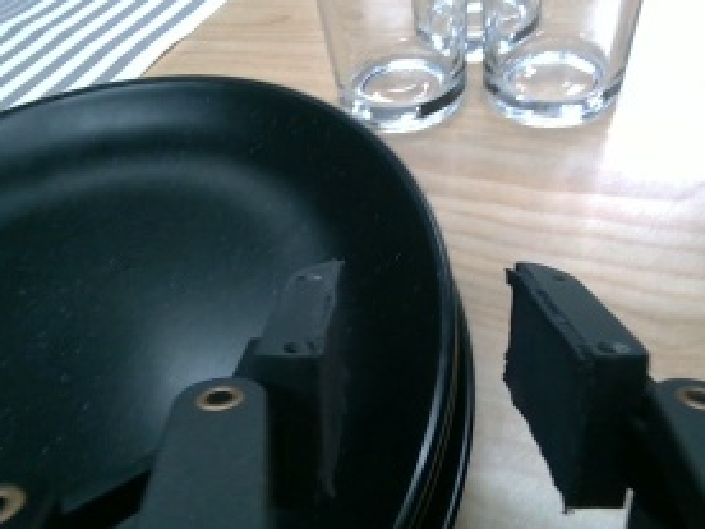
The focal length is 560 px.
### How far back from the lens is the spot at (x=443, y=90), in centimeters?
Approx. 22.6 cm.

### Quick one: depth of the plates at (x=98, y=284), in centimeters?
Approx. 17.7 cm.

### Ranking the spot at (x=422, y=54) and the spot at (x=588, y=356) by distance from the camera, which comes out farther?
The spot at (x=422, y=54).

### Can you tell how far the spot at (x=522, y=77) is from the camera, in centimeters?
Approx. 21.2 cm.

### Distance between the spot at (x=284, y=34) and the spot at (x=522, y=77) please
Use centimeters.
Approx. 15.6 cm.

